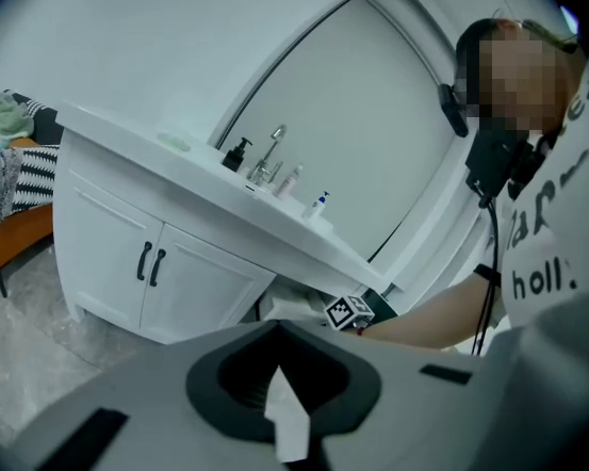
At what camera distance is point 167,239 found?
0.288 meters

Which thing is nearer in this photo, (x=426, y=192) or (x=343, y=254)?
(x=343, y=254)

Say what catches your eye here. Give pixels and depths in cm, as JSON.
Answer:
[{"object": "tap", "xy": [273, 146], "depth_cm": 62.4}]

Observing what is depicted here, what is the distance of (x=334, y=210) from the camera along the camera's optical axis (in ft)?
3.777

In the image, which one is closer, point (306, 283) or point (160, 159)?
point (160, 159)

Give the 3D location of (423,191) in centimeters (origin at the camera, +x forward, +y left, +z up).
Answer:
(131.7, -123.9, 42.9)

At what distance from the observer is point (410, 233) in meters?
1.297

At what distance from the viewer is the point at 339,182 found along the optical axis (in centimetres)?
106.3

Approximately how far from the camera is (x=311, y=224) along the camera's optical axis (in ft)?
2.601

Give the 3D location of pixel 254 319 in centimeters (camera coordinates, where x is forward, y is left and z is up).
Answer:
(46.0, 12.5, -26.6)

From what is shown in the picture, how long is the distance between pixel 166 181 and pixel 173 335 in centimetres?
50.8

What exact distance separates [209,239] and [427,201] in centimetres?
173.1

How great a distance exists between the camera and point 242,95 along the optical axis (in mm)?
607

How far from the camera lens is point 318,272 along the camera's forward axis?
440mm

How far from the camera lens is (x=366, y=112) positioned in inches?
34.99

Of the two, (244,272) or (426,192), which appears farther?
(426,192)

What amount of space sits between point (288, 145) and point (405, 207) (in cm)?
117.8

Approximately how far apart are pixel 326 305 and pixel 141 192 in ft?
2.108
